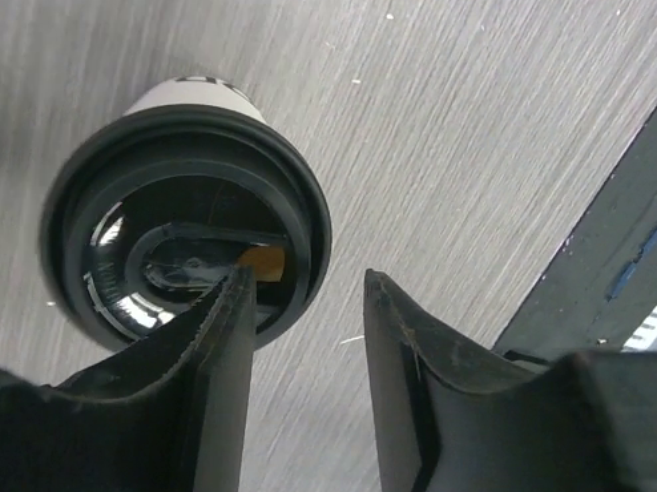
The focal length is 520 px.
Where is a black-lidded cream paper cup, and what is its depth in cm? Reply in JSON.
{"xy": [180, 212], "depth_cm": 15.6}
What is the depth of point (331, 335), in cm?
34.1
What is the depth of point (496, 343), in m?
0.37
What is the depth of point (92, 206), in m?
0.15
